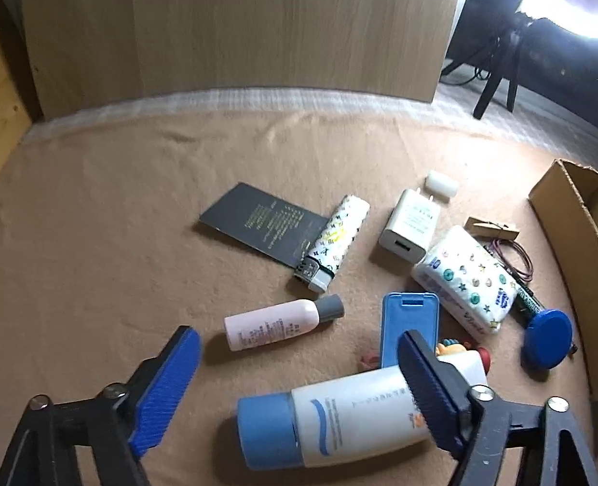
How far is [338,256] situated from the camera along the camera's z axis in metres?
0.20

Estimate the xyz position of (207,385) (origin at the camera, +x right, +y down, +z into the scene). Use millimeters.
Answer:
(-54, 84, 155)

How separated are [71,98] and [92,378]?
13.86 inches

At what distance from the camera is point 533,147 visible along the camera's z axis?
0.34 m

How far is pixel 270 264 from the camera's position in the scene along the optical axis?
7.88 inches

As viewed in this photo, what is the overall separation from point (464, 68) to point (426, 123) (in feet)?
0.90

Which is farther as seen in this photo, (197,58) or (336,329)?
(197,58)

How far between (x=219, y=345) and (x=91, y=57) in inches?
14.27

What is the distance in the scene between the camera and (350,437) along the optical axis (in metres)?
0.12

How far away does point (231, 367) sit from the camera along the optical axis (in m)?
0.16

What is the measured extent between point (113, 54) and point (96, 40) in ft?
0.10

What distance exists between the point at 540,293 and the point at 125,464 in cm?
31.1

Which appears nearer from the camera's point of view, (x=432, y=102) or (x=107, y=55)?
(x=107, y=55)

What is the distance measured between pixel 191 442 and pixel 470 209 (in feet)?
0.95

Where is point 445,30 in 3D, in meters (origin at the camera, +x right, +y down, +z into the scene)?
(0.183, -0.266, 0.267)

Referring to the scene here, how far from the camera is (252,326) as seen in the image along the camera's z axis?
15.8cm

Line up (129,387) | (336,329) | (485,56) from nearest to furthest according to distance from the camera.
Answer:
1. (129,387)
2. (336,329)
3. (485,56)

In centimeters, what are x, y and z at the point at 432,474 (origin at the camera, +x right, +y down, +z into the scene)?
(8.5, 14.6, 13.1)

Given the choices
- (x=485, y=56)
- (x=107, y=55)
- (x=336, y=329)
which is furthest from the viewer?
(x=485, y=56)

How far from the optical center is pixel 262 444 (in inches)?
4.68

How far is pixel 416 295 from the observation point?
166mm

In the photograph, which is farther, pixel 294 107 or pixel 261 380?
pixel 294 107

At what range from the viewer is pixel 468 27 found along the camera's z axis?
1.097 feet
